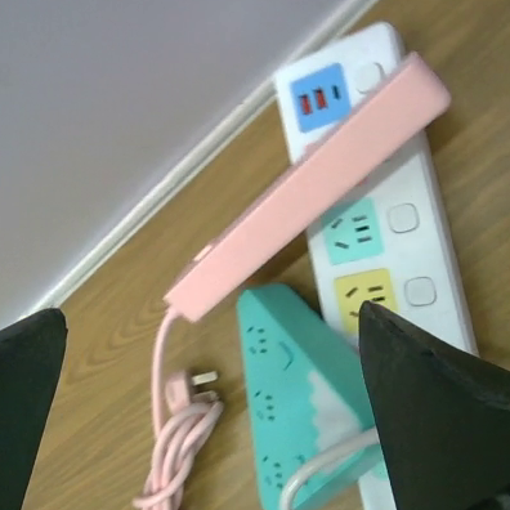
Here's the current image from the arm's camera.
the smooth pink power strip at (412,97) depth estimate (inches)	10
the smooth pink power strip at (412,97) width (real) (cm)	3
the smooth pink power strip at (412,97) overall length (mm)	201
